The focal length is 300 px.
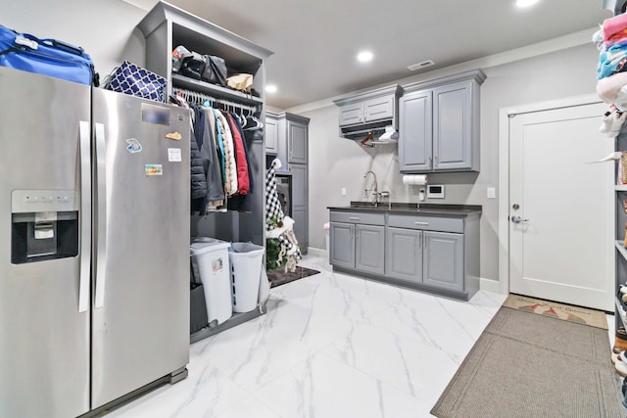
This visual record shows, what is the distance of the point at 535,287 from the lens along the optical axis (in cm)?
327

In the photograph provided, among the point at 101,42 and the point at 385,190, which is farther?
the point at 385,190

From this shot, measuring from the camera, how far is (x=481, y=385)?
1.82m

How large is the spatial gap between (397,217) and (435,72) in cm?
195

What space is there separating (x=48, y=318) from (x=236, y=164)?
152cm

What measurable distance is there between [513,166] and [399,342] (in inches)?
93.2

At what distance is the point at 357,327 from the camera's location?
257 centimetres

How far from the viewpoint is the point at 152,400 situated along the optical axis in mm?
1670

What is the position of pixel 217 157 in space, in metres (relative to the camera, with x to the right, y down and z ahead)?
(-0.74, -0.40, 2.32)

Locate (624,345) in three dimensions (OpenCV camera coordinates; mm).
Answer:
(1968, 862, 1927)

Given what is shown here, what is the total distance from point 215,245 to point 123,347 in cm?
91

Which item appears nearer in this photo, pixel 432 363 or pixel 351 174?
pixel 432 363

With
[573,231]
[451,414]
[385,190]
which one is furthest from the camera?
[385,190]

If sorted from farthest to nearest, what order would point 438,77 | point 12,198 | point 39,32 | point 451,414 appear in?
point 438,77
point 39,32
point 451,414
point 12,198

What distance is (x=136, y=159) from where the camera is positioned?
64.1 inches

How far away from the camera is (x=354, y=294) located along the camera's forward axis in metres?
3.38

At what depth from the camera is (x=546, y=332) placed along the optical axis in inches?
98.7

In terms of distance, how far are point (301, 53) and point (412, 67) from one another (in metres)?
1.42

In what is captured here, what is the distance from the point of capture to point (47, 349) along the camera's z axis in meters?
1.35

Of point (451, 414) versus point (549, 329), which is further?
point (549, 329)

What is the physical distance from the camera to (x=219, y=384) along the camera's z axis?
181 centimetres

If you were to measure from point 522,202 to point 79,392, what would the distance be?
3.98 meters

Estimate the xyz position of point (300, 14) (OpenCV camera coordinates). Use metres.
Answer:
(-0.12, -1.71, 2.67)
